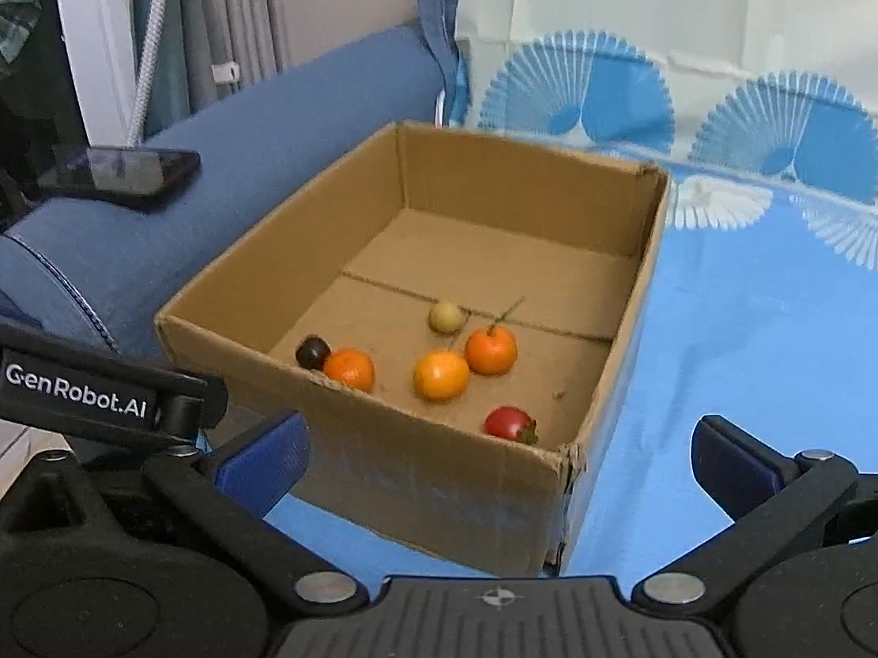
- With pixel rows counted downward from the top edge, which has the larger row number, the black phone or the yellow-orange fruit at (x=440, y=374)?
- The yellow-orange fruit
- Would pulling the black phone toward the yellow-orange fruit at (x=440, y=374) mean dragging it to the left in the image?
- No
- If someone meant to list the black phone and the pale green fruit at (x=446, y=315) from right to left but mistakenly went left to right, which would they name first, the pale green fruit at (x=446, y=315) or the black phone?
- The black phone
